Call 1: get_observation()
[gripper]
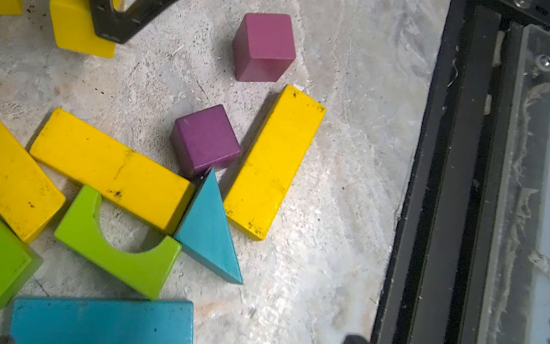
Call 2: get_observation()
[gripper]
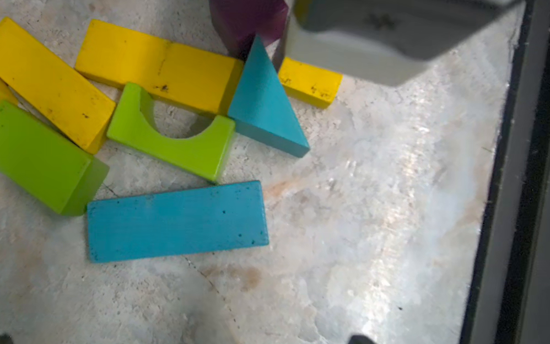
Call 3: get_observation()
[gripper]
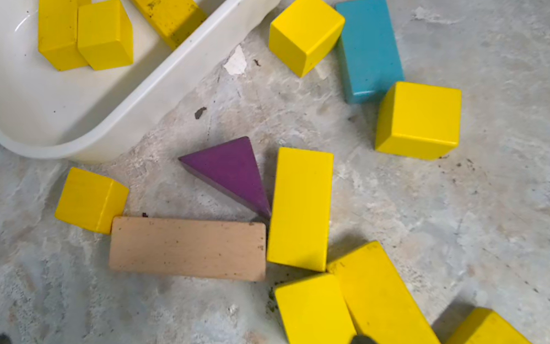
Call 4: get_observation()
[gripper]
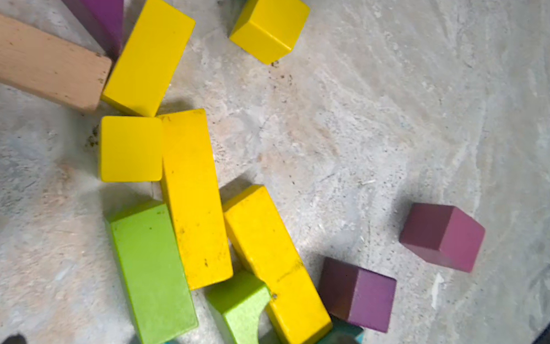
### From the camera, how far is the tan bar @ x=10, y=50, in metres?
0.152 metres

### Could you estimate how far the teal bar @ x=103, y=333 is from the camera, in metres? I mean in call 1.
0.174 metres

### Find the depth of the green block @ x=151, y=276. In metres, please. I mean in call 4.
0.175 metres

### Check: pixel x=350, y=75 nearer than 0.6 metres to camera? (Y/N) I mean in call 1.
Y

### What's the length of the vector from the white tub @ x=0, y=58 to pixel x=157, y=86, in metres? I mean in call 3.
0.151 metres

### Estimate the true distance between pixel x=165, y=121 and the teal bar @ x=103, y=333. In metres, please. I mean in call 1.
0.115 metres

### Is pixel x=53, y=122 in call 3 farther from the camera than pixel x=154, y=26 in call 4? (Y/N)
Y

